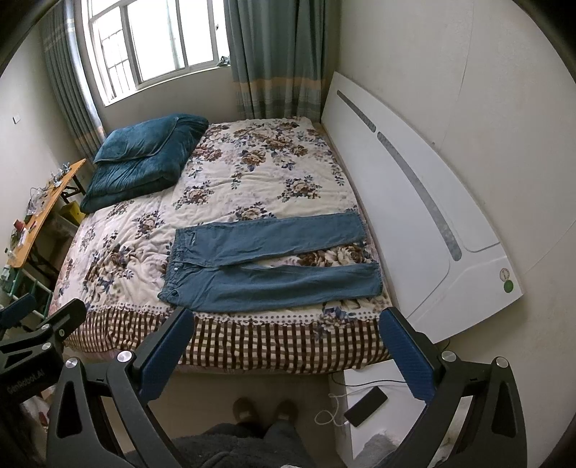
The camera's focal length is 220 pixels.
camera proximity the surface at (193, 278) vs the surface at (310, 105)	the surface at (193, 278)
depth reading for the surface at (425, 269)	0.64 m
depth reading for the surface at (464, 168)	0.49 m
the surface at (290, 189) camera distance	1.11 m
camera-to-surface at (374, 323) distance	0.70 m
